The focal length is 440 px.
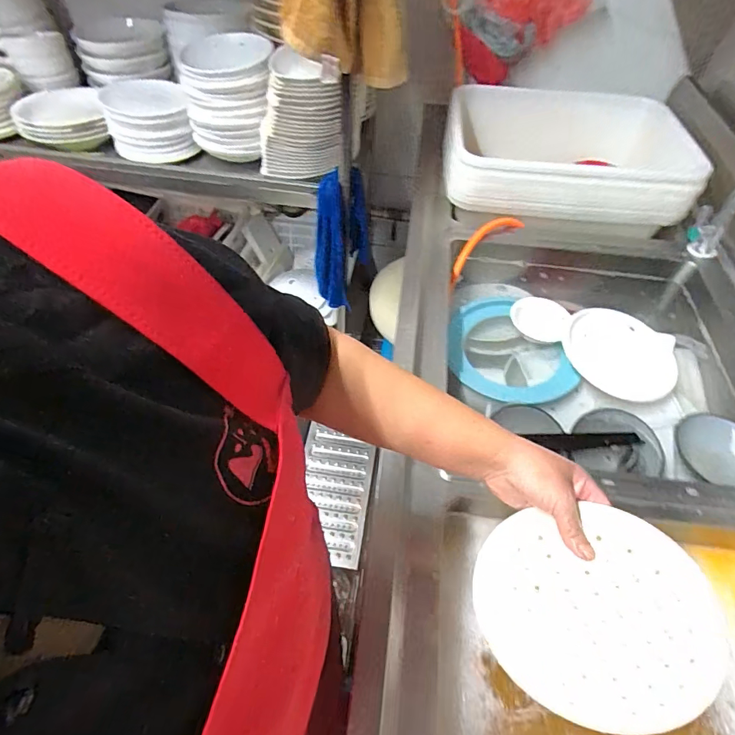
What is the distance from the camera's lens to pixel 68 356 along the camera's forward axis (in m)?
0.19

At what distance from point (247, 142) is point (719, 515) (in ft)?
3.77

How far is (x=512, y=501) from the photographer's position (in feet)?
1.42

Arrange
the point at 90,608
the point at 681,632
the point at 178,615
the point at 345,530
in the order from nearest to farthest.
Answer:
1. the point at 90,608
2. the point at 178,615
3. the point at 681,632
4. the point at 345,530

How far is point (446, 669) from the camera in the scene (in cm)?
54.0

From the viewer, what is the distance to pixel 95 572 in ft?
0.59

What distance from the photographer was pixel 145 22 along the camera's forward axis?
4.177ft

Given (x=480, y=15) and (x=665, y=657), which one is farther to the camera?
(x=480, y=15)

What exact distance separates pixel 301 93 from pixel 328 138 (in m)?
0.14

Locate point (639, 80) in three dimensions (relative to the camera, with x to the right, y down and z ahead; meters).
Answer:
(0.795, -0.838, 1.289)

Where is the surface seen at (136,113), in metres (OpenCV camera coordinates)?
(-0.583, -0.642, 1.116)

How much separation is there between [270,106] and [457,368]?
662mm

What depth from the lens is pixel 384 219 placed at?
163.5 cm

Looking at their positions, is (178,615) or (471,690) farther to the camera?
(471,690)

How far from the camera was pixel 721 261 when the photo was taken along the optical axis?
89.3 centimetres

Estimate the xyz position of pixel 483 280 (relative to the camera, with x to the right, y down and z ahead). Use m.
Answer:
(0.257, -0.193, 0.977)

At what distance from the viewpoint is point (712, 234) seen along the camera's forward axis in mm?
879

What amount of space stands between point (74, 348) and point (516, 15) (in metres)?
1.35

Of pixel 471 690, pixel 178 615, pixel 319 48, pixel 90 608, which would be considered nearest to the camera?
pixel 90 608

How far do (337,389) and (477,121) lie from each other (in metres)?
1.12

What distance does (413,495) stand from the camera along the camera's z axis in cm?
63.5

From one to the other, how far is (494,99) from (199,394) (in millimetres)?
1252

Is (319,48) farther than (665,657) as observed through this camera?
Yes
